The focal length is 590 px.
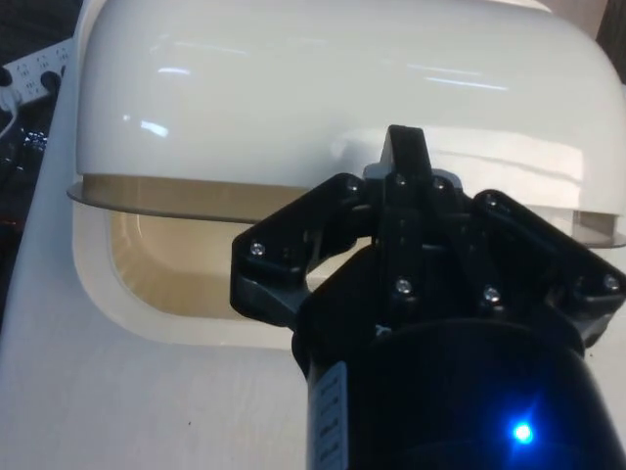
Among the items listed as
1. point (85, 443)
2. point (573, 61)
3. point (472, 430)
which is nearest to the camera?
point (472, 430)

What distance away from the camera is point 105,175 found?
28.6 centimetres

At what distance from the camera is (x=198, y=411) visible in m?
0.569

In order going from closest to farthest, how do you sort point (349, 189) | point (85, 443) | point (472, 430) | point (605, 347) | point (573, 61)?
1. point (472, 430)
2. point (349, 189)
3. point (573, 61)
4. point (85, 443)
5. point (605, 347)

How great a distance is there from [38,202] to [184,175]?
1.004 ft

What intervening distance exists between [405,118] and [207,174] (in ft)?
0.326

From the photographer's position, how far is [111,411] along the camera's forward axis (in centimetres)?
55.7

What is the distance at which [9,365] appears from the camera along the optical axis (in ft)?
1.764

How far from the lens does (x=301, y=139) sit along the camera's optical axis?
28.3cm

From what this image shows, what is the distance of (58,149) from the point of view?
1.713ft

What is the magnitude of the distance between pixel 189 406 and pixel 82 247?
0.762 ft

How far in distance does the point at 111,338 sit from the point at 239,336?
18.8 cm

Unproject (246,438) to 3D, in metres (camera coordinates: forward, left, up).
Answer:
(0.580, 0.066, -0.187)

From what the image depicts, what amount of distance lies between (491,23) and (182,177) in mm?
179

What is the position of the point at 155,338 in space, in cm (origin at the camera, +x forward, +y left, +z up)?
(41.0, 11.0, -6.4)

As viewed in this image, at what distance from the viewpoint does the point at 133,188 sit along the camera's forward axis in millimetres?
283

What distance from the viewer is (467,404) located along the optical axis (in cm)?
10.8

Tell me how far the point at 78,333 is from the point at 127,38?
1.101ft

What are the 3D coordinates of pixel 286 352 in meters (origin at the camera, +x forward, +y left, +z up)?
(0.574, 0.028, -0.104)

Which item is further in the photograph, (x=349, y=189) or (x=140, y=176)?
(x=140, y=176)

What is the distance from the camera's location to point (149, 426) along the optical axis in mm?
564

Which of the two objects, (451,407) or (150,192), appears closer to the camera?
(451,407)

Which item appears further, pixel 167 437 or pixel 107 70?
pixel 167 437
